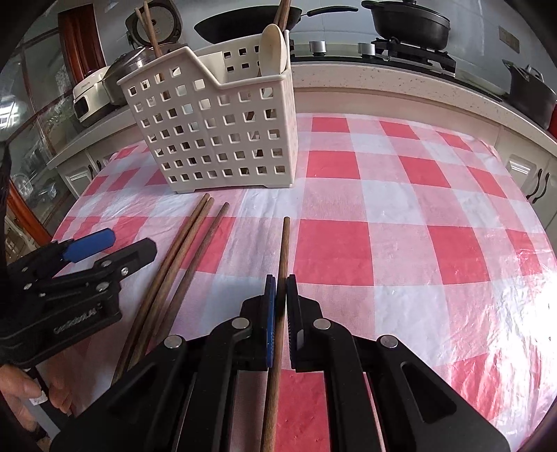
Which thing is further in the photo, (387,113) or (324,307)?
(387,113)

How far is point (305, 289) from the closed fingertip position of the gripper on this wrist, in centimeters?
1.9

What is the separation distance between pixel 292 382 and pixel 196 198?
195 millimetres

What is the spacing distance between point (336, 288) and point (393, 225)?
3.01 inches

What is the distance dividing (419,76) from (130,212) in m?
0.469

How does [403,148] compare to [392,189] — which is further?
[403,148]

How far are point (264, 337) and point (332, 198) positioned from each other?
0.481 ft

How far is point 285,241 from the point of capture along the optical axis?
159 millimetres

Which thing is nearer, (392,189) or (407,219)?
(407,219)

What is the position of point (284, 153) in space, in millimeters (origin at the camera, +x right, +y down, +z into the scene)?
(4, -65, 176)

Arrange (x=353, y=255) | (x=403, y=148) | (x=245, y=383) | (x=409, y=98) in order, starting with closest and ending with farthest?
(x=245, y=383)
(x=353, y=255)
(x=403, y=148)
(x=409, y=98)

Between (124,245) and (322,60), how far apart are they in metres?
0.422

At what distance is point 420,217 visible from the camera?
16.3cm

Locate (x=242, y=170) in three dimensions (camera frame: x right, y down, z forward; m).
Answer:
(-0.036, -0.057, 0.199)

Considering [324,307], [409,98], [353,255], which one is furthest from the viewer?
[409,98]

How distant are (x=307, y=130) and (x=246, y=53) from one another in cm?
15.3

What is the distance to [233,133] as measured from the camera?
16.4 cm

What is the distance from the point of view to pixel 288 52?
0.478ft

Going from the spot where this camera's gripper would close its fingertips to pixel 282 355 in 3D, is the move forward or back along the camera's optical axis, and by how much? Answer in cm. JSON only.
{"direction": "back", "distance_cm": 2.0}

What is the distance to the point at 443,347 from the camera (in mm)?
93

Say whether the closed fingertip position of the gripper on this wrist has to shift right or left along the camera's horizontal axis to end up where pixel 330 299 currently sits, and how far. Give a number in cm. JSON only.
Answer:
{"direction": "right", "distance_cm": 3.1}

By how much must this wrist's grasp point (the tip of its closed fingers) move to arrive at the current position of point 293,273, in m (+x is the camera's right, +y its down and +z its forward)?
(0.009, -0.007, 0.018)

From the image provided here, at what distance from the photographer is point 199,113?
0.150 m

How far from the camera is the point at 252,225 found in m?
0.182

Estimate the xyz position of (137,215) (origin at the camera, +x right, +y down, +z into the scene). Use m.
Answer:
(-0.172, -0.018, 0.219)

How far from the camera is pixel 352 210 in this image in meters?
0.179

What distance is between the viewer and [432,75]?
25.8cm
